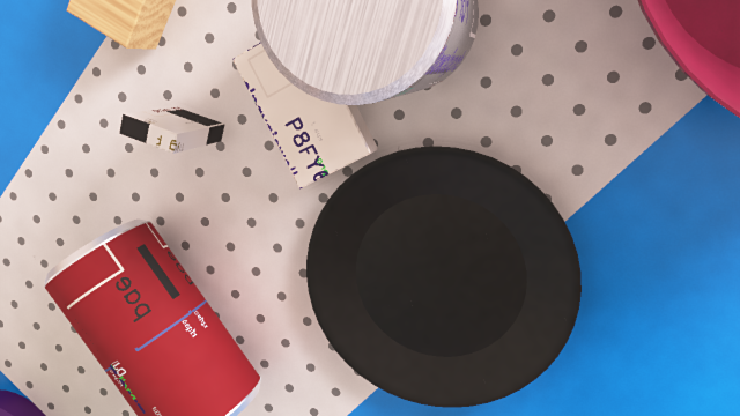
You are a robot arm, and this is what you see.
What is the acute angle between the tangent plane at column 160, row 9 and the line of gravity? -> approximately 0 degrees
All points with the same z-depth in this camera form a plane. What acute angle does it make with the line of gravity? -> approximately 71 degrees
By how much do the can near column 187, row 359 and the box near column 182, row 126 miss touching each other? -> approximately 52 millimetres
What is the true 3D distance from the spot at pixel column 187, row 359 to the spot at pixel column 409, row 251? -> approximately 133 millimetres
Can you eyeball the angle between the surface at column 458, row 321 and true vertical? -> approximately 90 degrees
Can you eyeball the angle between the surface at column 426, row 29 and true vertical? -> approximately 90 degrees
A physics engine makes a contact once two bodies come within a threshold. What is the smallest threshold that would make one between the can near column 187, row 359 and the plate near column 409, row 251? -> approximately 47 millimetres
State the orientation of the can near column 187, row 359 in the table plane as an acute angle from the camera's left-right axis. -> approximately 55 degrees
